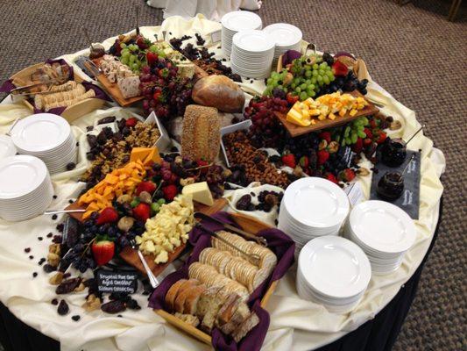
Please tell me whether the loaf of bread located at x=201, y=133 or the white dinner plate located at x=335, y=267 is farther from the camera. Probably the loaf of bread.
Estimate the distance that separates the loaf of bread located at x=201, y=133 and the white dinner plate located at x=335, y=267. It comes to 63 centimeters.
I need to know if the spot at x=178, y=178 is closer than 80 centimeters to the camera. True or false? false
What's farther from the viewpoint: the bunch of grape located at x=302, y=78 or the block of cheese located at x=199, y=192? I'd go with the bunch of grape.
How far is the spot at x=14, y=275 from me, looking through this camera? Around 188 centimeters.
